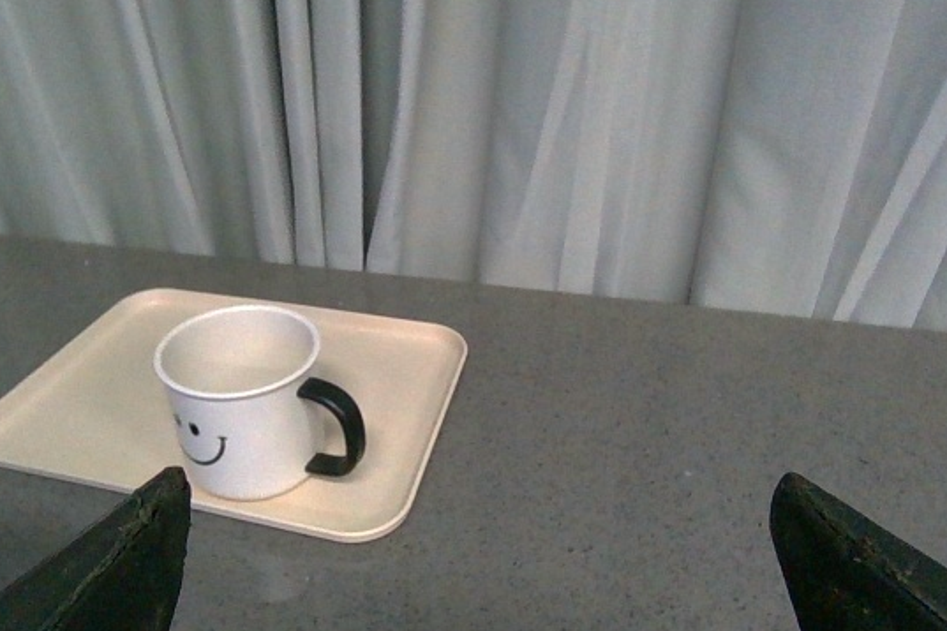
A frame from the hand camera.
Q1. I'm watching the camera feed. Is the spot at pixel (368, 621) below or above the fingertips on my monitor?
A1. Below.

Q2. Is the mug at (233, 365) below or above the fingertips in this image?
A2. Above.

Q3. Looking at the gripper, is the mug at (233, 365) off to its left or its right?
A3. Left.

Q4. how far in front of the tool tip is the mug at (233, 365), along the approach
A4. 32.1 cm.

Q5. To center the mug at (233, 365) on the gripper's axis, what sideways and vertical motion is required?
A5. Left 13.7 cm; down 18.4 cm.

